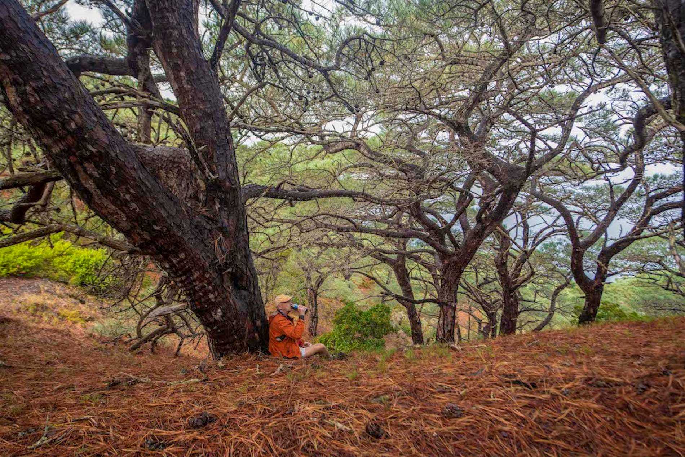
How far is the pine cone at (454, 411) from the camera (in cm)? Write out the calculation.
Endpoints: (442, 411), (463, 411)
Physical span ≈ 11.2 cm
Span in the image = 463 − 442 = 21 px
Focal length ≈ 300 px
Depth = focal length × physical span / span in the image = 300 × 11.2 / 21 = 160.0 cm
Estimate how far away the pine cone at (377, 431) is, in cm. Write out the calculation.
Endpoints: (364, 431), (385, 431)
Physical span ≈ 10.0 cm
Span in the image = 385 − 364 = 21 px
Depth = focal length × physical span / span in the image = 300 × 10.0 / 21 = 142.9 cm
